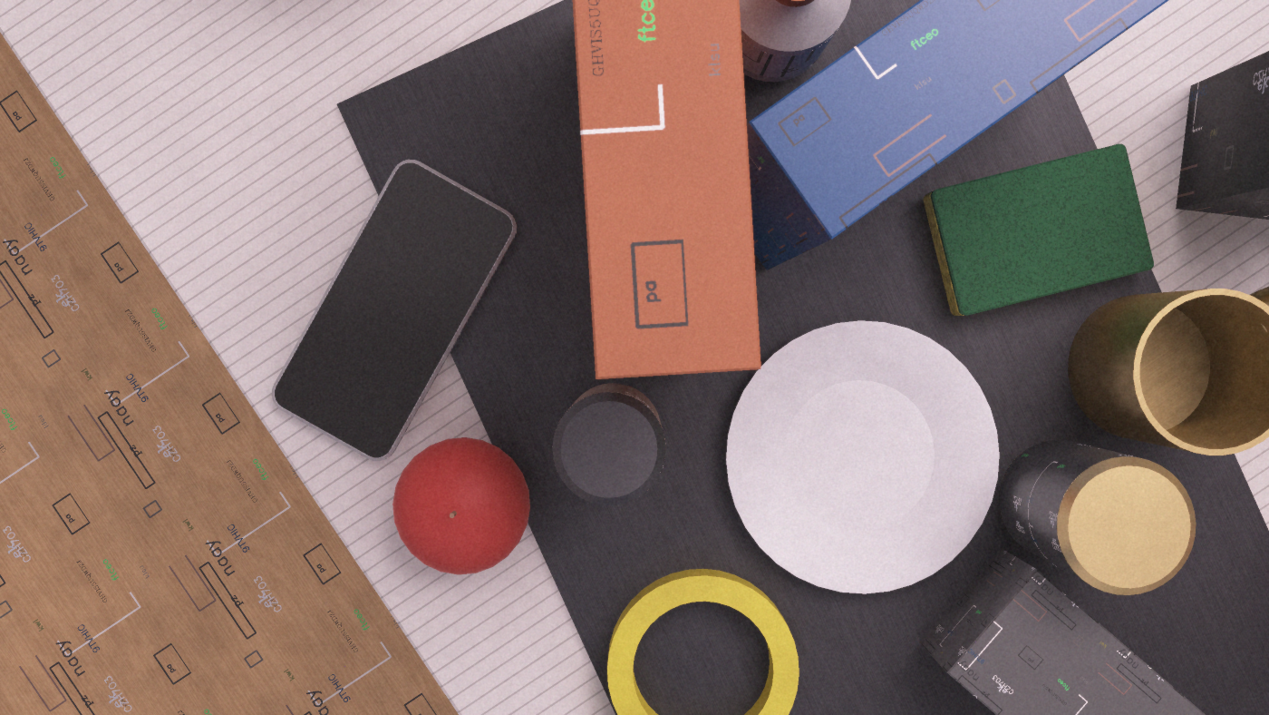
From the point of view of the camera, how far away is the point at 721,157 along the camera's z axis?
0.498 metres

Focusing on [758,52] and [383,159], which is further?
[383,159]

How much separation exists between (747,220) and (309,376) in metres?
0.391

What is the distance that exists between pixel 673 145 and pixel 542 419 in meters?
0.353

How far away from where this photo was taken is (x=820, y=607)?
32.69 inches

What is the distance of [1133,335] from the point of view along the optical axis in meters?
0.731

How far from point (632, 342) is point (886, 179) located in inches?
4.91

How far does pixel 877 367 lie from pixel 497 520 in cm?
22.4

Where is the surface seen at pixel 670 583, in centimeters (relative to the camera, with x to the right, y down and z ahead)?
(1.9, 12.2, 80.6)

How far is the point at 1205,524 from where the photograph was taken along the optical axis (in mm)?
830

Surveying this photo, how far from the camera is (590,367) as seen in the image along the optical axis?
82.8cm

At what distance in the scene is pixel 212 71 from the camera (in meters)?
0.829

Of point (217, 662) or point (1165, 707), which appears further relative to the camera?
point (217, 662)

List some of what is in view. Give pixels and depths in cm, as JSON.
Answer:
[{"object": "phone", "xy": [393, 310], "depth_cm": 82.0}]

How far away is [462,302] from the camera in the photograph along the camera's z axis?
0.819 m

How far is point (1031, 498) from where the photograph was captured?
760mm

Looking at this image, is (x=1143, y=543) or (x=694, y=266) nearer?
(x=694, y=266)

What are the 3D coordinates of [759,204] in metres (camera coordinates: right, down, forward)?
(0.056, -0.069, 0.678)
